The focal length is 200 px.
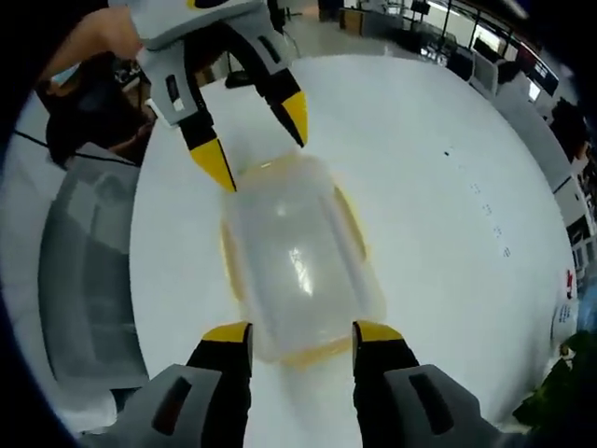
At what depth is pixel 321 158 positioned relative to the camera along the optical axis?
27.5cm

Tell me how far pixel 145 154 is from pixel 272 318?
452 mm

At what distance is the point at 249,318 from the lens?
0.201m

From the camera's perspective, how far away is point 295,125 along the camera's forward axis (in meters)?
0.140

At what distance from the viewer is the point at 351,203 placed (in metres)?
0.244

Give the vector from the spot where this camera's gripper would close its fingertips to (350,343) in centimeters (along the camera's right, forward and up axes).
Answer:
(4.1, 5.6, -6.7)

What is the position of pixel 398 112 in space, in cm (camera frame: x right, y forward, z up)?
(19.9, 31.7, 24.0)

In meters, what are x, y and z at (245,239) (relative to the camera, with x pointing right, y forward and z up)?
(-0.068, 0.236, -0.012)

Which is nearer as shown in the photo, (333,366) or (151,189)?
(333,366)

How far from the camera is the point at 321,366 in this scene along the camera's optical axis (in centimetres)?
17.6

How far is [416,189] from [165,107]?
11.81 inches

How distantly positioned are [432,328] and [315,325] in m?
0.144

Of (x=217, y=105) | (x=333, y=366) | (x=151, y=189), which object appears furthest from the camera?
(x=217, y=105)

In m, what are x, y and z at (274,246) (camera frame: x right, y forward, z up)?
(-0.031, 0.230, -0.020)

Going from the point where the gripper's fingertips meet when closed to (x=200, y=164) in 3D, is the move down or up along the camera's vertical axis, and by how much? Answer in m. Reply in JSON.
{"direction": "up", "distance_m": 0.102}

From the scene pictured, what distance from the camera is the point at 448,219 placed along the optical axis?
22.6cm

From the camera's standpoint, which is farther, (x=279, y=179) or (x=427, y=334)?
(x=279, y=179)

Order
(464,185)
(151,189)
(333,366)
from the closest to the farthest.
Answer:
(333,366) < (464,185) < (151,189)

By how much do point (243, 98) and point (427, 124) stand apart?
40.3 centimetres

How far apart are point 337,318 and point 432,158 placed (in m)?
0.295

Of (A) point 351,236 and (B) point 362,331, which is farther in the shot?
(A) point 351,236

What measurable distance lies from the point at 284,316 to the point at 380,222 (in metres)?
0.158

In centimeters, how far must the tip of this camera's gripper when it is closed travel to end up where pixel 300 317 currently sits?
8.2

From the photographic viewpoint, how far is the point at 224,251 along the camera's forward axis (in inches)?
9.13

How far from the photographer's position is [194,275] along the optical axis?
222mm

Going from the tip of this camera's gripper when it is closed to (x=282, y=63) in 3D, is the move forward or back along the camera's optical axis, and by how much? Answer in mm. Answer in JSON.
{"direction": "back", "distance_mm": 22}

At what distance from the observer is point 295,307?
203 mm
